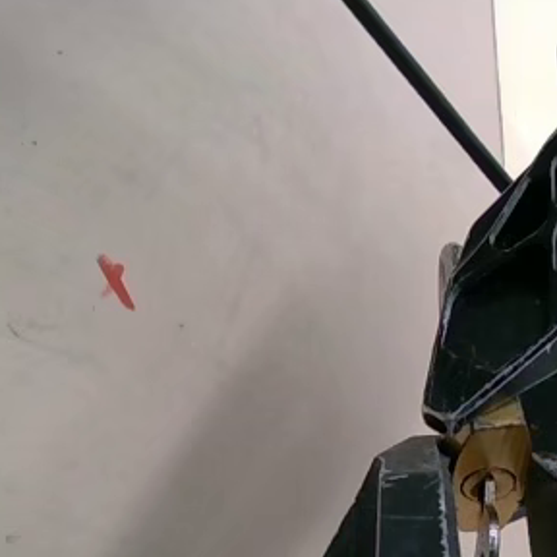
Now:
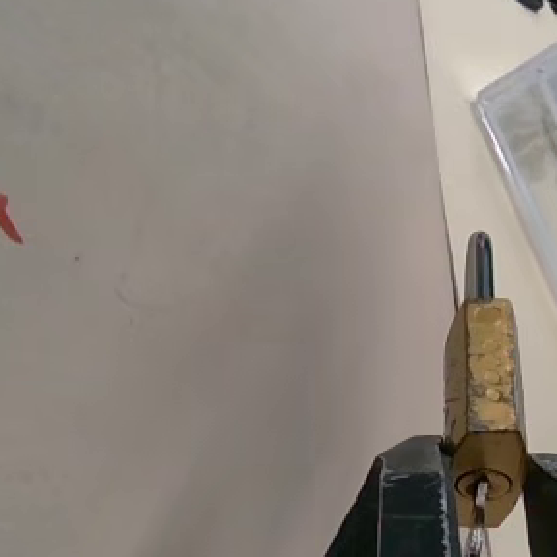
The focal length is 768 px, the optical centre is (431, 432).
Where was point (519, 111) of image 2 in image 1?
out of view
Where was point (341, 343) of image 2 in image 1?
[410, 410]
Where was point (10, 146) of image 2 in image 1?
[129, 219]
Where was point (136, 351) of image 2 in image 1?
[226, 415]
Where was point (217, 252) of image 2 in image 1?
[303, 321]
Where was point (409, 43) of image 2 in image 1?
[484, 118]
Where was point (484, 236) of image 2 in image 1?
moved
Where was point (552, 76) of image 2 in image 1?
out of view
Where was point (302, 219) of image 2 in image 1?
[381, 289]
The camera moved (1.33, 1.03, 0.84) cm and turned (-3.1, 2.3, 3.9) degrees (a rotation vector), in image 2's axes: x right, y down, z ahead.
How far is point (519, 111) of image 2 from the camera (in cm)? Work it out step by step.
Match in image 1: out of view, so can't triangulate
Estimated depth ≈ 46.8 cm
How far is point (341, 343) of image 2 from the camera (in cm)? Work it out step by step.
Match in image 1: (410, 410)
Lens distortion: small
Corrected for the turn = (410, 410) rotated by (3.1, -2.3, -3.9) degrees = (376, 371)
Disparity in x = 376 − 341 = 35 px
Pixels from centre = 376 − 431 = -55 px
Depth = (focal length × move right − pixels from centre × move ahead) / disparity = (768 × 1.33 − (-55) × 0.84) / 35 = (1021.44 − (-46.2)) / 35 = 1067.64 / 35 = 30.5 cm
